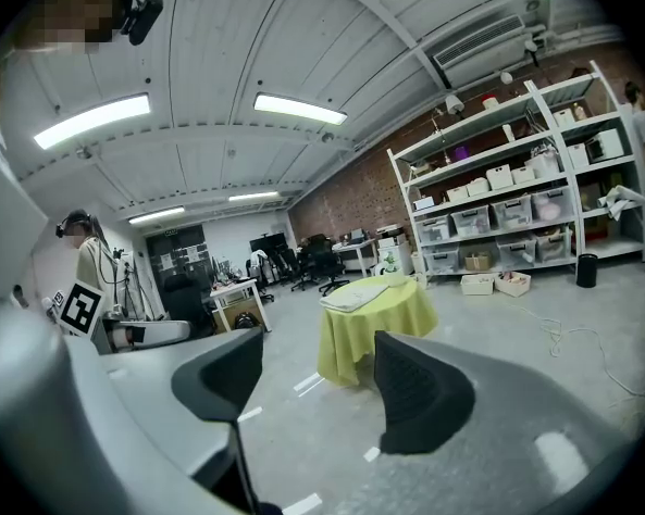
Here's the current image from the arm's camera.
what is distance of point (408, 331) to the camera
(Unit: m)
It's roughly 0.63 m from the lens.

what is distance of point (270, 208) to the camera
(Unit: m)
It's roughly 5.21 m from the lens.

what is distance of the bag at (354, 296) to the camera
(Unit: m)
It's roughly 0.82 m from the lens.

